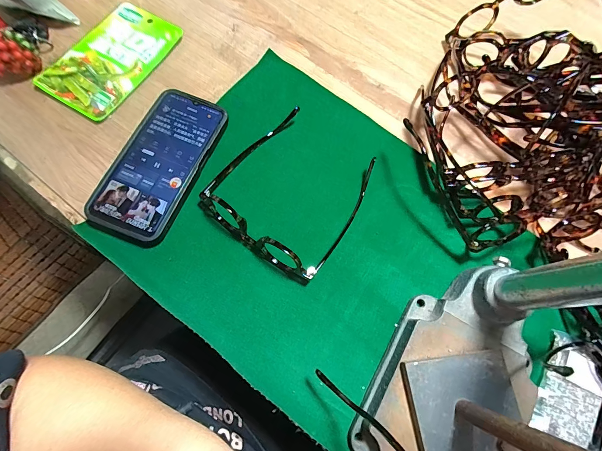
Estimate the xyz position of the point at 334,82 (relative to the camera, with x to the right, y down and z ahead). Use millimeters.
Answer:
(41, -175, 380)

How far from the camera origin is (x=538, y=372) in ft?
0.922

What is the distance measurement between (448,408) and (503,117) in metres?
0.288

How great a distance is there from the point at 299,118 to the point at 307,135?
23 millimetres

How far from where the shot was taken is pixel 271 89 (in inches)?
14.45

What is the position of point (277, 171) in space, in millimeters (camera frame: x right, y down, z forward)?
(-26, -59, 339)

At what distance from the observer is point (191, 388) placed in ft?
1.217

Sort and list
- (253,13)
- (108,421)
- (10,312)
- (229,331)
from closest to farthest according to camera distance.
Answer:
(108,421), (229,331), (253,13), (10,312)

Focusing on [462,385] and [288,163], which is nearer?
[462,385]

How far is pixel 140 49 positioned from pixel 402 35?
0.336 metres

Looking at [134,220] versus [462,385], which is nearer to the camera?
[462,385]

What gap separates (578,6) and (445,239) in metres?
0.400

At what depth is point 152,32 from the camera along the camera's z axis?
0.390 m

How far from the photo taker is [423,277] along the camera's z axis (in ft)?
1.001

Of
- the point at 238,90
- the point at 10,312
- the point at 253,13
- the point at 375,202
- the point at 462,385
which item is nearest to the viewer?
the point at 462,385

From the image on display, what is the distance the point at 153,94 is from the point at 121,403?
316 millimetres

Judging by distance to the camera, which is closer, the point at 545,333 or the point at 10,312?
the point at 545,333

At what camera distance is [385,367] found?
270 mm

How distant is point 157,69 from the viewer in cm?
37.7

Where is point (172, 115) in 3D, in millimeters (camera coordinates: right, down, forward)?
(-140, -120, 338)

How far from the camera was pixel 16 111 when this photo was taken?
0.355 meters

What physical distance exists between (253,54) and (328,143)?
0.520 feet

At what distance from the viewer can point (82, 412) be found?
0.619 ft
